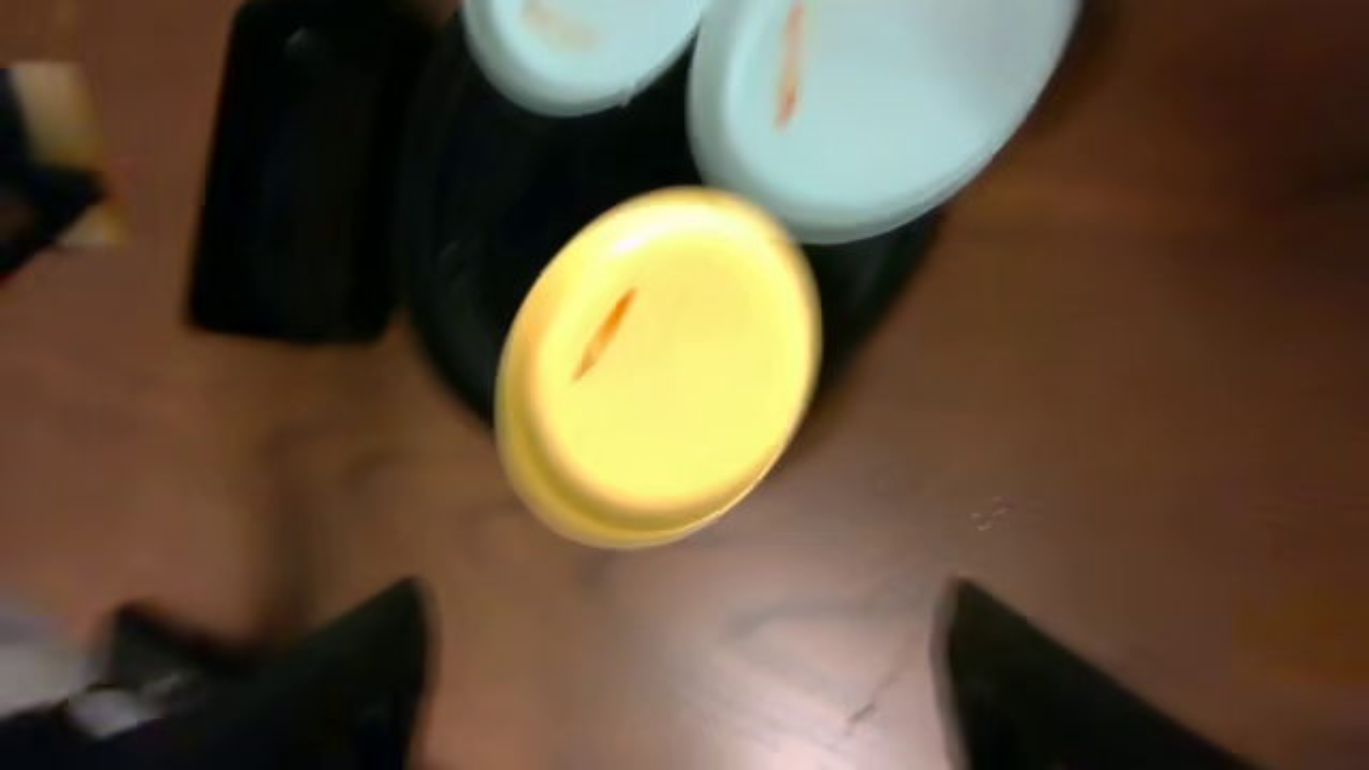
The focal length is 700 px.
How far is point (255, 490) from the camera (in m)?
0.54
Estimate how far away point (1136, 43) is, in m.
0.30
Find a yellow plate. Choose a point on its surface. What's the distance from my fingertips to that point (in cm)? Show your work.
Where the fingertips would meet: at (676, 637), depth ≈ 9.5 cm
Yellow plate: at (664, 349), depth ≈ 38.6 cm
Ahead = object depth − fingertip depth = 38.6 − 9.5 = 29.1 cm
Right of the fingertips ≈ -0.8 cm
Down from the fingertips ≈ -5.3 cm
Total distance = √(ahead² + right² + down²) = √(29.1² + (-0.8)² + (-5.3)²) = 29.6 cm
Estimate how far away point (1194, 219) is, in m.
0.29
